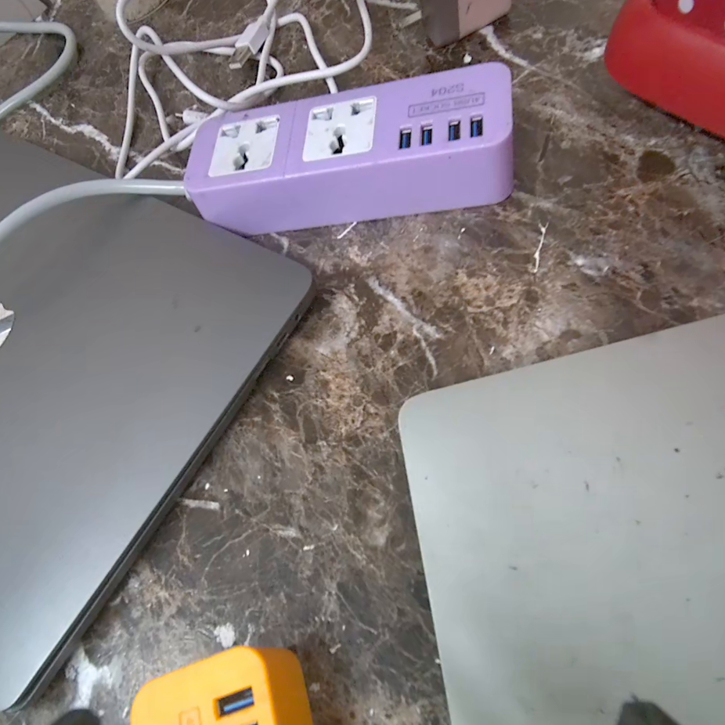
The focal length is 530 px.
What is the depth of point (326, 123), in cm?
25.2
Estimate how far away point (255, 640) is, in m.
0.20
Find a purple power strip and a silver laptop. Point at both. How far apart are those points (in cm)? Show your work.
Purple power strip: at (265, 182), depth ~ 24.9 cm
Silver laptop: at (9, 466), depth ~ 24.4 cm
Offset in the image plane ~ 17.2 cm
Depth offset = 24.9 - 24.4 = 0.5 cm
Straight-line distance = sqrt(offset in the image plane**2 + depth offset**2) = sqrt(17.2**2 + 0.5**2) = 17.2 cm
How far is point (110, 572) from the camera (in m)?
0.21
